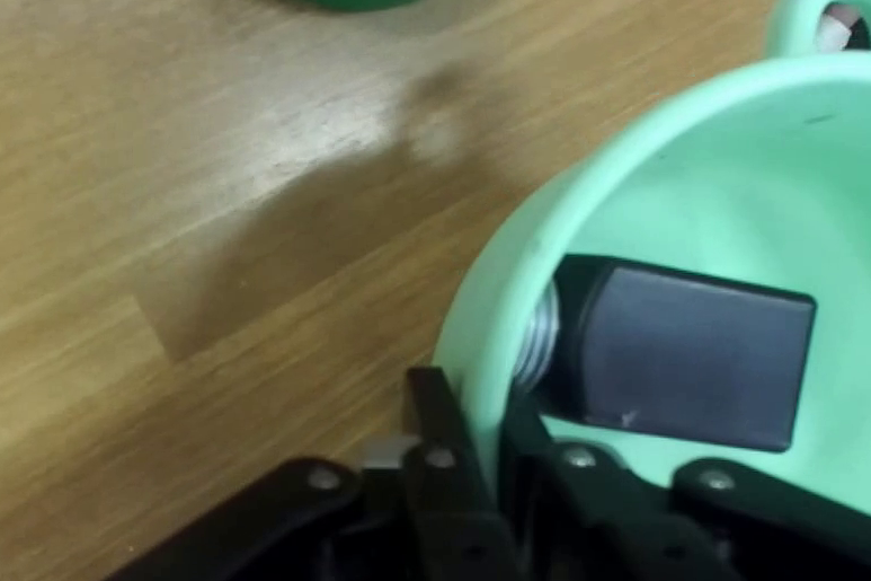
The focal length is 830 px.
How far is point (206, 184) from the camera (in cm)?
19.7
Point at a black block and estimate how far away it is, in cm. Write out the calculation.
Pixel: (693, 355)
Endpoints: (553, 332), (802, 380)
Span in the image = √((802 − 553)² + (380 − 332)²) = 254 px
Actual span ≈ 5.4 cm
Depth = focal length × actual span / span in the image = 830 × 5.4 / 254 = 17.6 cm
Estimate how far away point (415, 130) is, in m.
0.219
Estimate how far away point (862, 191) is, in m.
0.174
